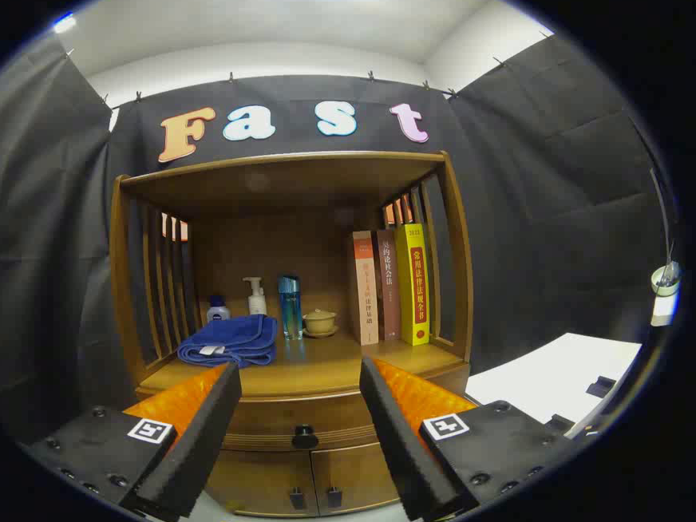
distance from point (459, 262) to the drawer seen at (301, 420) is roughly 37.7 cm
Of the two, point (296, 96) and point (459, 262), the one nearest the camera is point (459, 262).
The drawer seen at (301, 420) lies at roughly 32.2 cm from the camera.
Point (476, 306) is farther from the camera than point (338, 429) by 81.8 cm.
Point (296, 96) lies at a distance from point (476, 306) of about 151.3 cm.
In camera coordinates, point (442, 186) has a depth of 43.8 cm.
